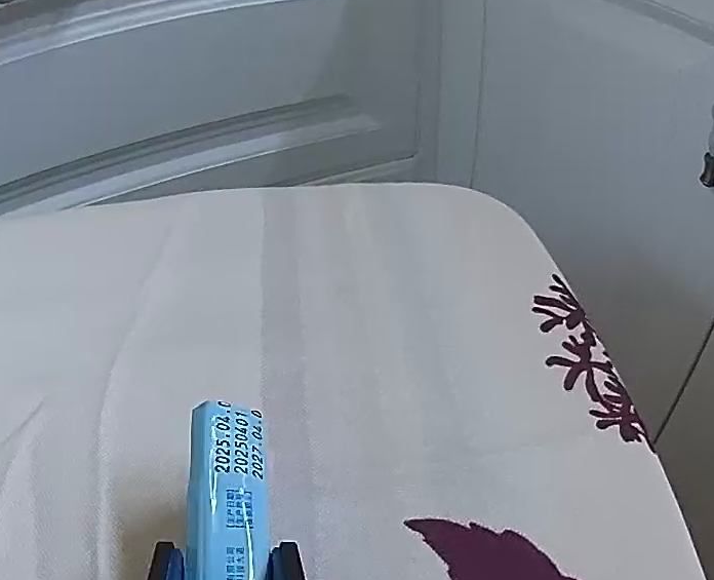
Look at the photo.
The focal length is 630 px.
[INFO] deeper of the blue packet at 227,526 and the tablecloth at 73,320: The tablecloth.
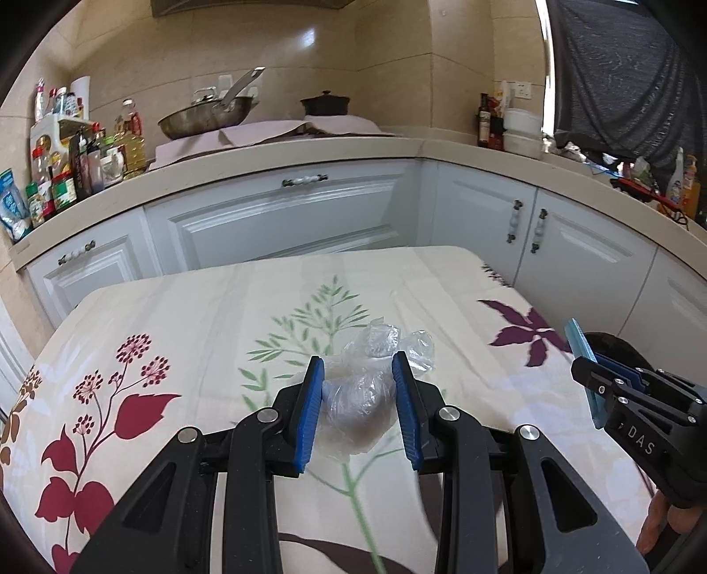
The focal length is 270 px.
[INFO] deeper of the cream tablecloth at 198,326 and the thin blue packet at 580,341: The cream tablecloth.
